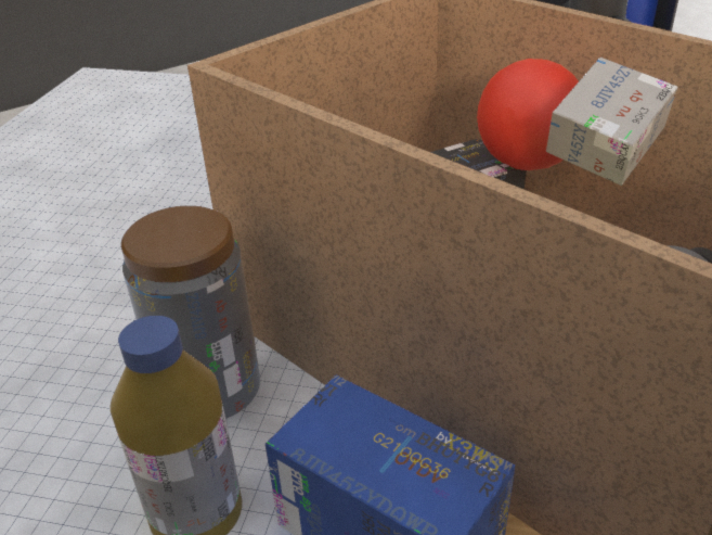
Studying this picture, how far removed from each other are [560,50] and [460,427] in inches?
12.04

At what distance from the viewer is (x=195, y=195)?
2.558 feet

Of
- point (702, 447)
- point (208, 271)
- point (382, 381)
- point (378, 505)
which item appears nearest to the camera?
point (702, 447)

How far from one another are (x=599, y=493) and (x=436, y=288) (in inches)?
5.49

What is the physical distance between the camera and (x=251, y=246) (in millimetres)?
531

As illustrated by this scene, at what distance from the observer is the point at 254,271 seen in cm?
54.6

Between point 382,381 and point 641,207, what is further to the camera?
point 641,207

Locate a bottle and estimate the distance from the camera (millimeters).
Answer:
[175, 435], 385 millimeters

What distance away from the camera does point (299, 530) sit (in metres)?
0.439

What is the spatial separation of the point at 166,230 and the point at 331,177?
0.117m

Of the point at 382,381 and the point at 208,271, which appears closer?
the point at 208,271

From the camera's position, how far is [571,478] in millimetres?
397

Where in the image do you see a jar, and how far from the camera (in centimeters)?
(196, 292), 45.1 centimeters

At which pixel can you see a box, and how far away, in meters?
(610,119), 0.460 meters

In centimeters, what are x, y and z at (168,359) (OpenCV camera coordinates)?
(-9.5, 4.7, 37.6)

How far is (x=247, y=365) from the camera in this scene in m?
0.513

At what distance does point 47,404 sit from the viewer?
54.6 centimetres

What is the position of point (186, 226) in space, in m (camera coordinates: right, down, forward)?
(-0.108, -0.026, 0.471)

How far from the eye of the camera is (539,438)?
1.318 ft

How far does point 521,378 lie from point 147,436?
0.651ft
